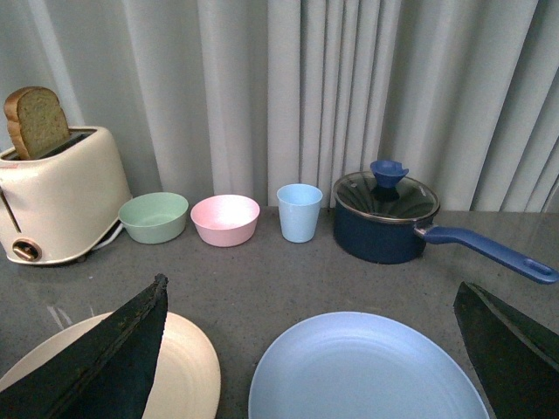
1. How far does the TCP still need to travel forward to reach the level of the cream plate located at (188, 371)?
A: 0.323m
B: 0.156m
B
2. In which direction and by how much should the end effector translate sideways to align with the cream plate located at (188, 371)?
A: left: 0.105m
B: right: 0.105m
A
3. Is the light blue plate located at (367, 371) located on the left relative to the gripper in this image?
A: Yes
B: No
B
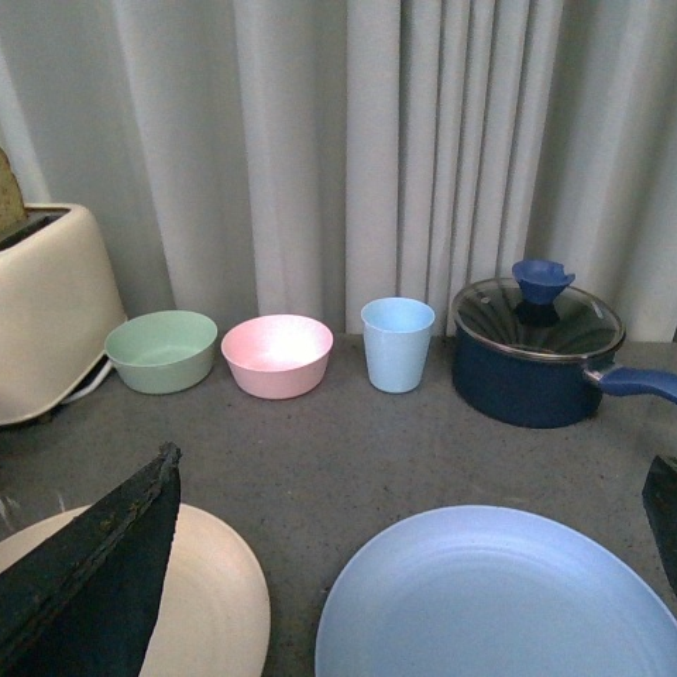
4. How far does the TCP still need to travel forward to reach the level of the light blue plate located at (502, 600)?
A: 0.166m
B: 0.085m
A
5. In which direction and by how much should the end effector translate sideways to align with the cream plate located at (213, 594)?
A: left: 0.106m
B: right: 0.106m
A
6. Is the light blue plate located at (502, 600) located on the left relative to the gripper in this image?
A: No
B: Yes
A
